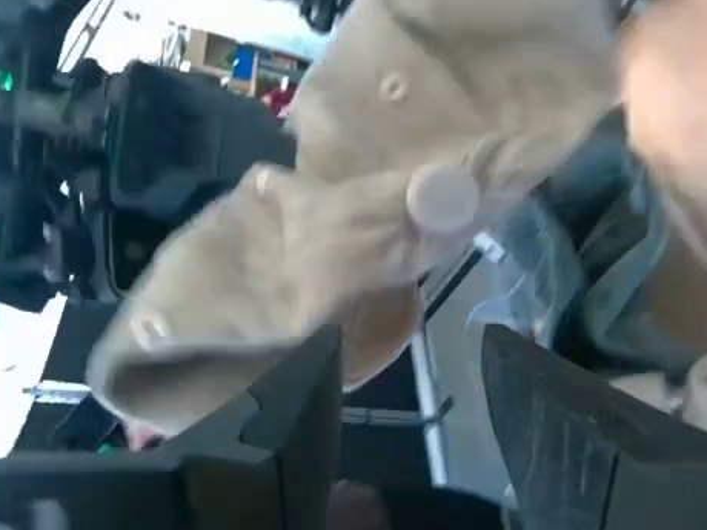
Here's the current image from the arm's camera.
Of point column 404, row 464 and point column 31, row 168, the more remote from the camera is point column 404, row 464.
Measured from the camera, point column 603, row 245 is 317 mm away.
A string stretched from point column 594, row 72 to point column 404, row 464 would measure 2281 mm.
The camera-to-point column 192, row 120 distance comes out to 209 mm.
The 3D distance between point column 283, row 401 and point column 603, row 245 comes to 301 mm.
